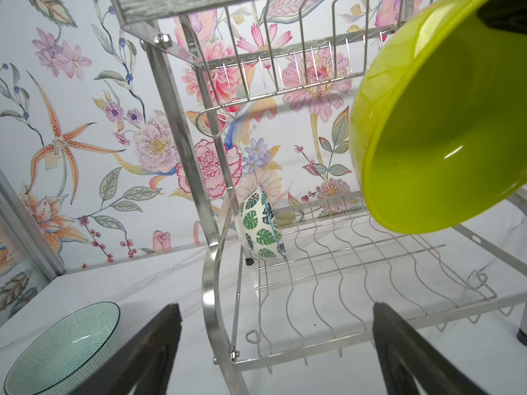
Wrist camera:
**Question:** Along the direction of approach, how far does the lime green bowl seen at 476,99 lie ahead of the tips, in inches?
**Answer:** 3.0 in.

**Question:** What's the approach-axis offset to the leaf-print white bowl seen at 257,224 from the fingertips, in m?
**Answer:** 0.192 m.

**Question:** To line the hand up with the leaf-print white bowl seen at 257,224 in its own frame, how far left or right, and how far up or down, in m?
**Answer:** 0.024 m to the left and 0.084 m down.

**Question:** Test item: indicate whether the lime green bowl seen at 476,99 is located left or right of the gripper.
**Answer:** Right.

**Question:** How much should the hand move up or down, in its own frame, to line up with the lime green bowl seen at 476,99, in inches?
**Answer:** 2.9 in up.

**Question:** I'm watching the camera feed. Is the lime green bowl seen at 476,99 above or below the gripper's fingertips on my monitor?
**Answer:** Above.

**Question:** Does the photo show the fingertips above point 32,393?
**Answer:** Yes.

